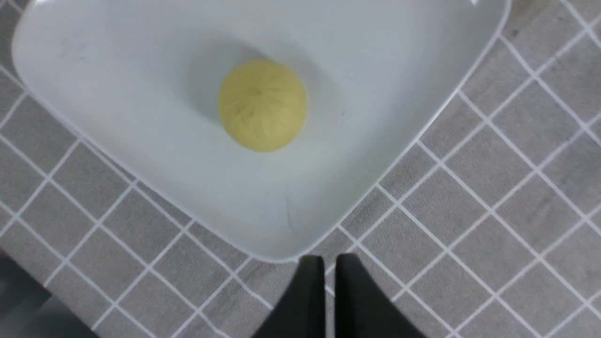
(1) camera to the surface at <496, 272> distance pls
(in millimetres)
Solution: About 303 mm.
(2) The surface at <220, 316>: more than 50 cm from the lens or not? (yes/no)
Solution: No.
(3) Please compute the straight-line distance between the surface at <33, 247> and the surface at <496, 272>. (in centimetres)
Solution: About 34.1 cm.
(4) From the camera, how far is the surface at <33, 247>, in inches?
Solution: About 12.7 in.
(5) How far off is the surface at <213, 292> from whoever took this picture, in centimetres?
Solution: About 31.8 cm.
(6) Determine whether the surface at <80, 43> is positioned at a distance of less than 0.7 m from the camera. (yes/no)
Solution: Yes.
